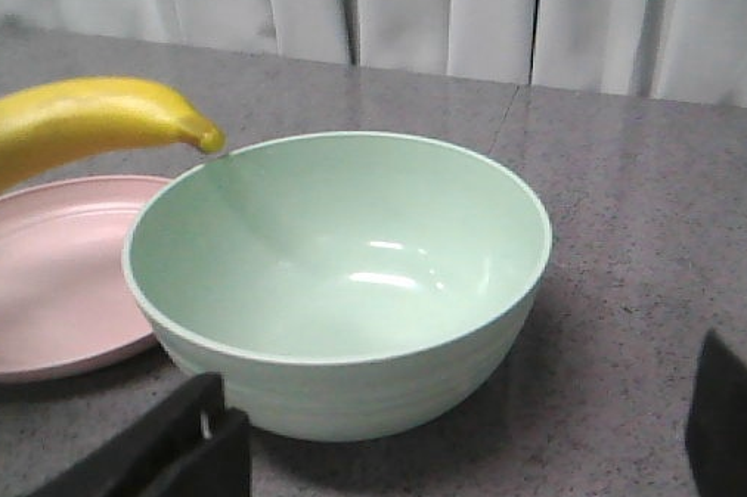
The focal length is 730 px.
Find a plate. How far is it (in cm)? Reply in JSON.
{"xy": [61, 317], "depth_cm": 42.2}
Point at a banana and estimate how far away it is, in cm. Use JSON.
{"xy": [42, 127], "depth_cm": 35.1}
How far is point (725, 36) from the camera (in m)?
0.689
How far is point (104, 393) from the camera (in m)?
0.380
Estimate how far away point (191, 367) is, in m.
0.291
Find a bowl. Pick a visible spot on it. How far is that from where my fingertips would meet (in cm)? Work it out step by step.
Where the fingertips would meet: pixel (467, 419), depth ≈ 11.7 cm
Bowl: pixel (350, 273), depth ≈ 43.7 cm
Forward = object depth − fingertip depth = 43.7 − 11.7 = 32.0 cm
Right of the fingertips ≈ -6.2 cm
Down from the fingertips ≈ 0.0 cm
Distance = √(forward² + right² + down²) = √(32.0² + (-6.2)² + 0.0²) = 32.6 cm
